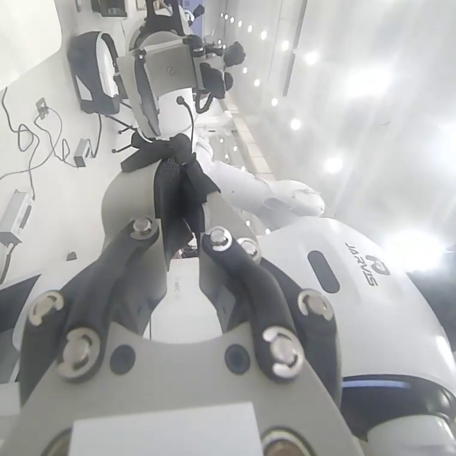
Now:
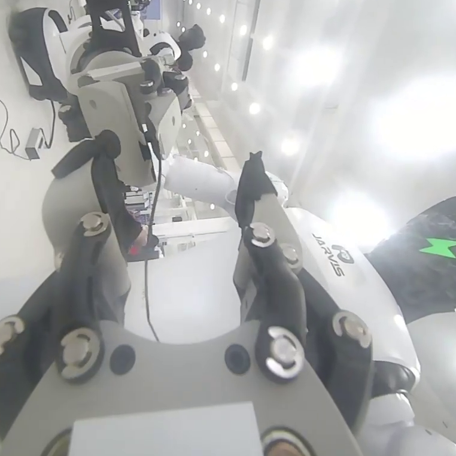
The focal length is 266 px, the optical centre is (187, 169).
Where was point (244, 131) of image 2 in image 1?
[284, 147]
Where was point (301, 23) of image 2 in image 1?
[348, 37]
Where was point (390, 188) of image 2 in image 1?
[452, 213]
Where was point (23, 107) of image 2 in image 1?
[74, 120]
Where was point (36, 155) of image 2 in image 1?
[83, 164]
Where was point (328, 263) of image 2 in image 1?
[360, 272]
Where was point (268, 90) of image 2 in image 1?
[311, 104]
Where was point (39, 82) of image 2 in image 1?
[89, 97]
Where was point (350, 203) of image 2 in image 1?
[403, 228]
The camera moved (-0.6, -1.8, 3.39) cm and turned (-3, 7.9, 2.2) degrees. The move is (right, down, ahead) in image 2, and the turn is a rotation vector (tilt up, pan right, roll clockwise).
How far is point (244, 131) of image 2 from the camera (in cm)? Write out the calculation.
Match in image 1: (284, 147)
Lens distortion: small
With the camera's turn undone = (284, 147) rotated by (3, -7.9, -2.2) degrees = (244, 131)
Parallax in x = 244 - 244 = 0 px, too small to triangulate
Estimated depth ~ 645.6 cm
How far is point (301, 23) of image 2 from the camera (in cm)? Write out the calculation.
Match in image 1: (348, 37)
Lens distortion: small
With the camera's turn undone = (348, 37) rotated by (3, -7.9, -2.2) degrees = (300, 24)
Parallax in x = 300 - 301 = -1 px, too small to triangulate
Estimated depth ~ 463.0 cm
